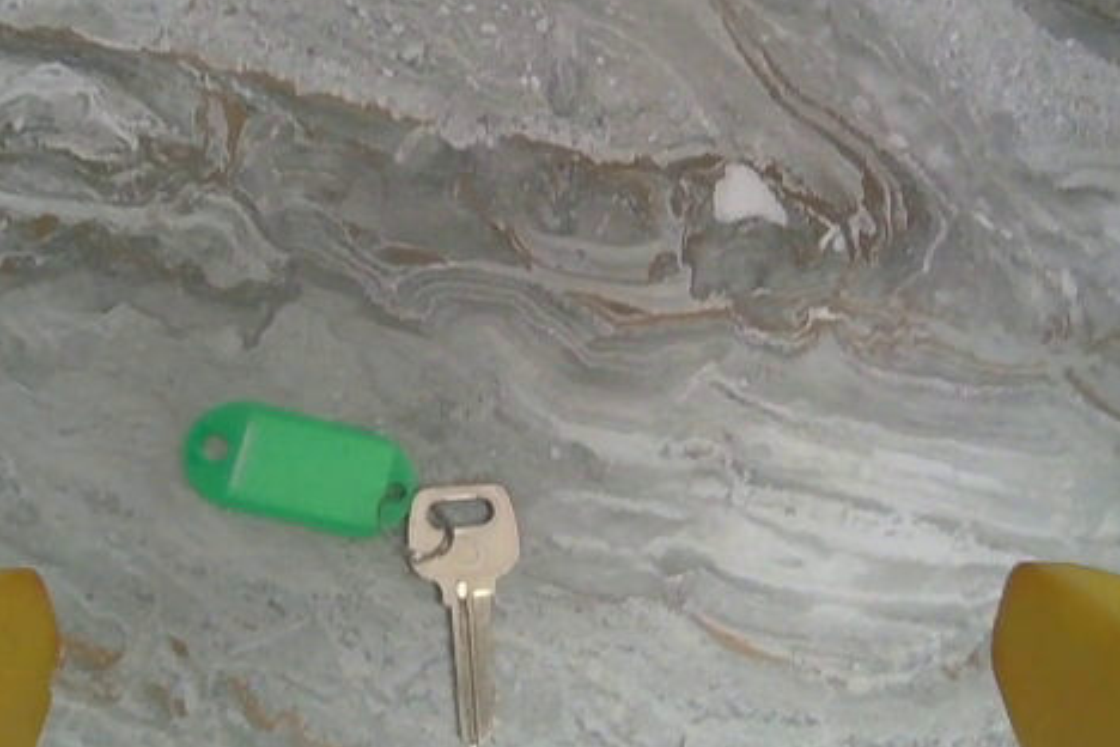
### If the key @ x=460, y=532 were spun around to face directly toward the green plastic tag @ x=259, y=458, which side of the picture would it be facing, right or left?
left

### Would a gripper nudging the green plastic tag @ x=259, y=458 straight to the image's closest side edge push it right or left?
left

